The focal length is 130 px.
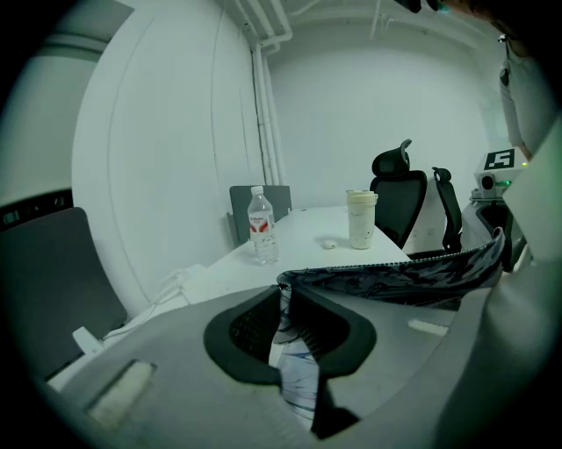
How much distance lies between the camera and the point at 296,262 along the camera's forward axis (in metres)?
0.376

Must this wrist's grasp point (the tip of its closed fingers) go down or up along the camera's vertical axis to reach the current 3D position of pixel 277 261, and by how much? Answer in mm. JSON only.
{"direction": "down", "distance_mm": 69}

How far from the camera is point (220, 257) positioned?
0.562m

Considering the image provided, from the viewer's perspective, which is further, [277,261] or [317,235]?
[317,235]

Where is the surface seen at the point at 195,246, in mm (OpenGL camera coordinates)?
(-320, -93, -434)

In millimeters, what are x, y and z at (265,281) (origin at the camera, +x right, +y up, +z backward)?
(-40, -146, -302)

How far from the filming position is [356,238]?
1.254ft

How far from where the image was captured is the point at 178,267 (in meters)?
0.358

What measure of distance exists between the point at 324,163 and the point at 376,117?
72.0cm

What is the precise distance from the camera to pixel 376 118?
90.9 cm

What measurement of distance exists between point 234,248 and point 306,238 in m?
0.375

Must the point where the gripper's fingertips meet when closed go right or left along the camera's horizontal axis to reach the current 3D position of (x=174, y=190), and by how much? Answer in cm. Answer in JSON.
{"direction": "left", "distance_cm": 36.3}

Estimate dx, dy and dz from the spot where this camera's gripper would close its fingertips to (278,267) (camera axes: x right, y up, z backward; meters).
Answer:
(-0.018, -0.076, -0.250)

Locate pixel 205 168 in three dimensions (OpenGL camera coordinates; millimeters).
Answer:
(-322, 225, -494)

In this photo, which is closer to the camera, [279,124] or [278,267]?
[278,267]

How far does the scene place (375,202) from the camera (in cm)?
34.8

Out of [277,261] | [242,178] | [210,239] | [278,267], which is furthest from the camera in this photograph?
[242,178]

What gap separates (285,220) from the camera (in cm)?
93.0

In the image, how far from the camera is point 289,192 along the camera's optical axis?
3.849 feet

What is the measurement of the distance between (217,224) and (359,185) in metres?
1.207

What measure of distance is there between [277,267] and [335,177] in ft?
3.566

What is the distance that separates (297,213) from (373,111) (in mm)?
1258

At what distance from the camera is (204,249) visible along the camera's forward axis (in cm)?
47.5

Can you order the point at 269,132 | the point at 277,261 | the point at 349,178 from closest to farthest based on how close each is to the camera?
the point at 277,261, the point at 269,132, the point at 349,178

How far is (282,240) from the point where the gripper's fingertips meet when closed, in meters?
0.454

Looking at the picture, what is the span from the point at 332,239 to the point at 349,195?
0.631 ft

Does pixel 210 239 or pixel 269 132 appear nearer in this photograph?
pixel 210 239
